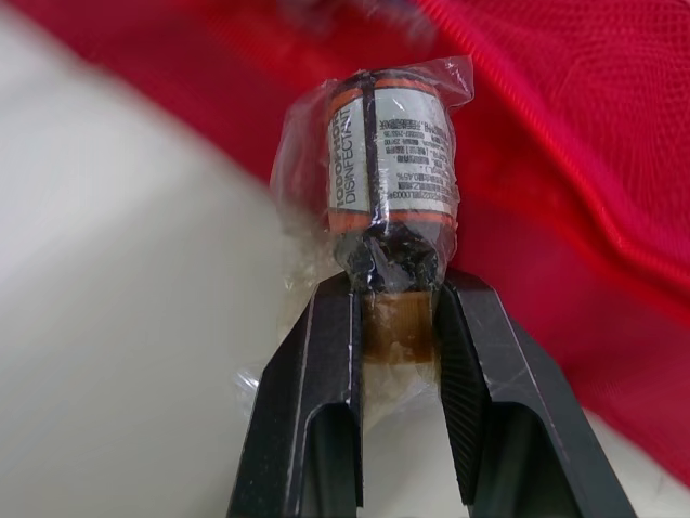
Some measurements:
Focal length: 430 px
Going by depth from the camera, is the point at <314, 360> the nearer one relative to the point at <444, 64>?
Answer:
Yep
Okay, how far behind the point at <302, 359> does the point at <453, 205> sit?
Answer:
0.9 inches
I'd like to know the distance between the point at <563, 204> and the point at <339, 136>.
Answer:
2.2 inches
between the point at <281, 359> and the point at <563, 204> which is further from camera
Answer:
The point at <563, 204>
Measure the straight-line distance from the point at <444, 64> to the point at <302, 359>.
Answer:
3.0 inches
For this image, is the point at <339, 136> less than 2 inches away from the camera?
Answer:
Nope
